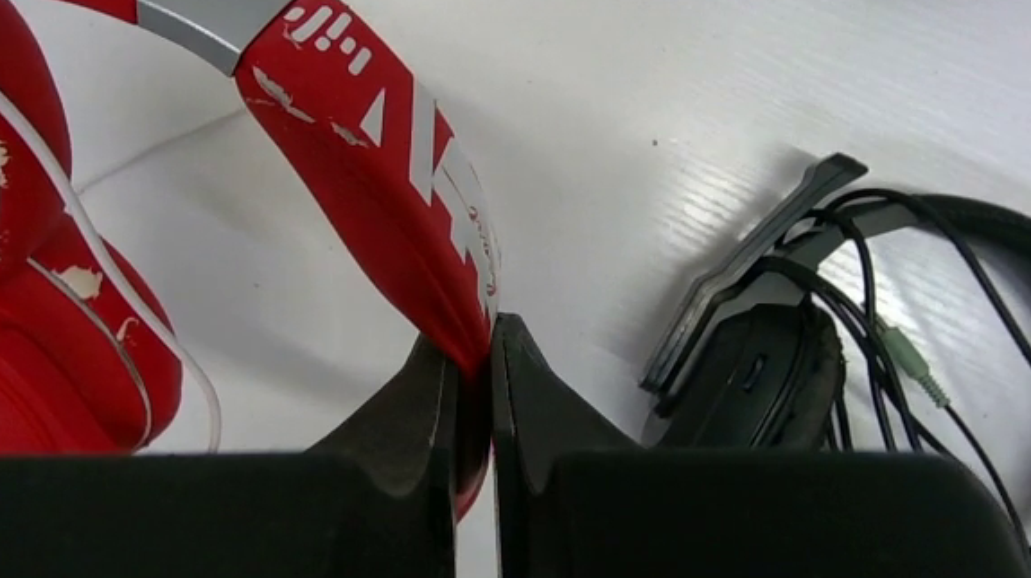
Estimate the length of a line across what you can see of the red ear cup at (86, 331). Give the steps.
Physical size ≈ 5.9 cm
Edge pixels: (26, 263), (167, 424)
Size in pixels = √((167 - 26)² + (424 - 263)²) = 214 px
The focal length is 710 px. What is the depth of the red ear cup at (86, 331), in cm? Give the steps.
Distance from the camera = focal length · physical size / size in pixels = 710 · 5.9 / 214 = 19.6 cm
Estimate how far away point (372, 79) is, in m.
0.100
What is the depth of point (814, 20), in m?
0.289
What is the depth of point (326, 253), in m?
0.335
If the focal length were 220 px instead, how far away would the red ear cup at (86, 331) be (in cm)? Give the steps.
Distance from the camera = focal length · physical size / size in pixels = 220 · 5.9 / 214 = 6.1 cm
